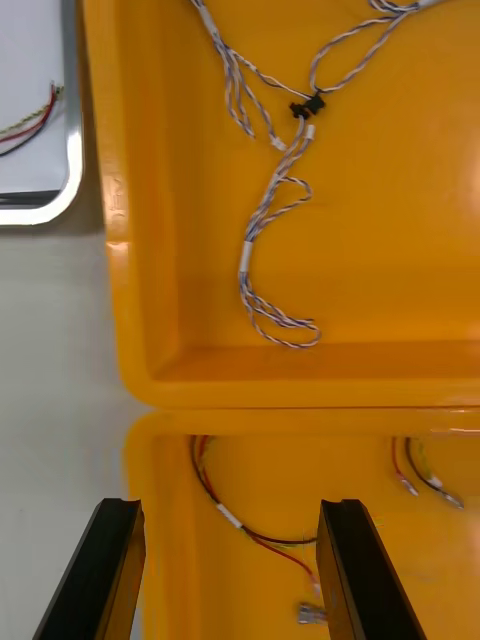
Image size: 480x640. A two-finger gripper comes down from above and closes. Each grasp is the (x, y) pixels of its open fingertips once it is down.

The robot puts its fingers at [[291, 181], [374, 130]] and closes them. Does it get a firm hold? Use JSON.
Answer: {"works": false, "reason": "misses"}

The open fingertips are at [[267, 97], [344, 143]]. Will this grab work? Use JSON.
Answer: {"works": true}

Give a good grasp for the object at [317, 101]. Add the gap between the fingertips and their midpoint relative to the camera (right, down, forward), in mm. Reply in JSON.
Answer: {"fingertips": [[268, 141], [352, 88]], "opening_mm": 58, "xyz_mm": [48, -126, 242]}

